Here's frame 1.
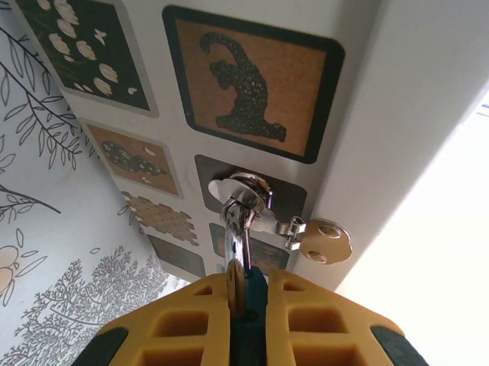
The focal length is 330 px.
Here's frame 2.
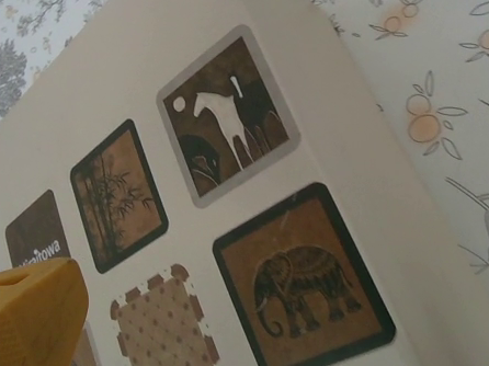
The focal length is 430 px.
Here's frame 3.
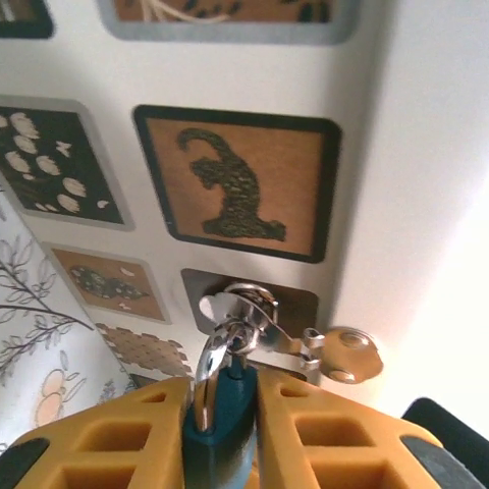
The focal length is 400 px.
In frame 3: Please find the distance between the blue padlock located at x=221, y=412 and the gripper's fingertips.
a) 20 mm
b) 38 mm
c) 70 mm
a
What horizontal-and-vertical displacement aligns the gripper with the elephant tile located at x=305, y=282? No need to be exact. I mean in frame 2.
1 mm right / 9 mm down
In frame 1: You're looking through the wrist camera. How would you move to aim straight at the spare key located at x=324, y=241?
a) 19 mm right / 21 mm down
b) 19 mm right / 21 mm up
b
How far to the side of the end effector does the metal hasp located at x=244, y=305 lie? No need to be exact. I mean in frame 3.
4 mm right
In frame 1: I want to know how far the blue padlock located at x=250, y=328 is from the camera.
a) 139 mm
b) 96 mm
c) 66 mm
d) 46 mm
c
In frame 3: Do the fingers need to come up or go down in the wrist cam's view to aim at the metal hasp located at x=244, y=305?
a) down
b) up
b
